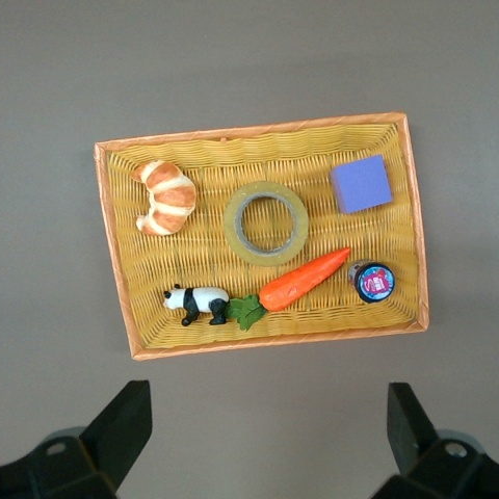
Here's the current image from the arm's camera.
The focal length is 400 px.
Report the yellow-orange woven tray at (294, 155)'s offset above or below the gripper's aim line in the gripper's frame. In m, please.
For the arm to point straight at the yellow-orange woven tray at (294, 155), its up/down shift in gripper coordinates is 0.163 m up.

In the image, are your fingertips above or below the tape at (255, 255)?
In the image, the fingertips are below the tape at (255, 255).

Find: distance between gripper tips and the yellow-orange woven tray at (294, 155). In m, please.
0.438 m away.

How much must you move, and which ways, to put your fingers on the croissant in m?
Move the gripper 0.147 m to the left, 0.111 m up and 0.362 m forward.

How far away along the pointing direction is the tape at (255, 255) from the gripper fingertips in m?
Around 0.368 m forward.

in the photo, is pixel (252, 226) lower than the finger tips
No.

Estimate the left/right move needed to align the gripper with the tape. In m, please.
0.042 m to the left, more or less.

